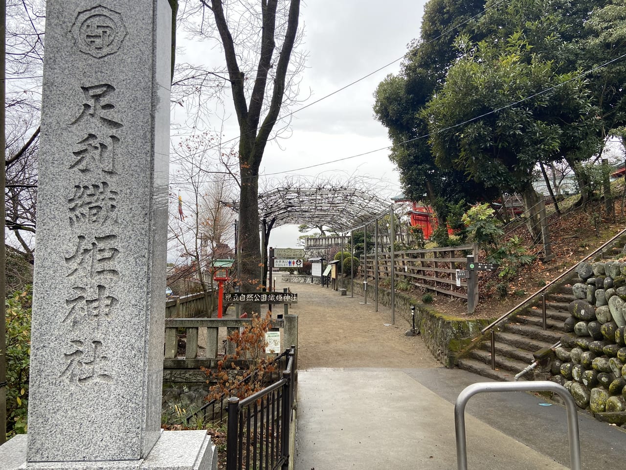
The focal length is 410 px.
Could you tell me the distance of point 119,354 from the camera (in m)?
2.23

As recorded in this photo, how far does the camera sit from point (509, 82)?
10.3 metres

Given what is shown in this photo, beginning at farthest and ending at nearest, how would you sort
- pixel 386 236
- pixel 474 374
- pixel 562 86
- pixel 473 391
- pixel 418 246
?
pixel 386 236 > pixel 418 246 > pixel 562 86 > pixel 474 374 > pixel 473 391

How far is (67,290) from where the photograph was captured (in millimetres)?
2254

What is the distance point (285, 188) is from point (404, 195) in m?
6.67

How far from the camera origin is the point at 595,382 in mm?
5082

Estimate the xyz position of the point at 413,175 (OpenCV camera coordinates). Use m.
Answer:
(3.94, -2.34, 15.86)

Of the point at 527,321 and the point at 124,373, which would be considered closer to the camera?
the point at 124,373

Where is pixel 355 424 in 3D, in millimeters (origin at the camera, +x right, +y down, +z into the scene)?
(496, 2217, 4766)

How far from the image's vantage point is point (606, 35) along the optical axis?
36.4 feet

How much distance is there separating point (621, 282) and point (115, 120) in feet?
19.5

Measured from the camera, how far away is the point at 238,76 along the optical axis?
831 centimetres

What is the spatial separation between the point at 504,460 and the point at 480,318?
4.29m

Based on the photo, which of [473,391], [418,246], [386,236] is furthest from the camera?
[386,236]

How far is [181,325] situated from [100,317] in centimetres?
415

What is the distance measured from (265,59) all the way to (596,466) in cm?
838

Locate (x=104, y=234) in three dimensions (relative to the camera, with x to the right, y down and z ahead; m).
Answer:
(-1.18, 0.00, 2.31)

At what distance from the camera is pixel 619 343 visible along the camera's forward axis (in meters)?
4.89

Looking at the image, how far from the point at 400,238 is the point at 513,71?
807cm

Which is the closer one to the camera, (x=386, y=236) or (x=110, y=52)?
(x=110, y=52)

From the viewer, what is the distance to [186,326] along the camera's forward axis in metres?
6.18

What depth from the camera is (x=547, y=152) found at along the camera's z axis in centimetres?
1044

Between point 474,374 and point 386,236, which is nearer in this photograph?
point 474,374
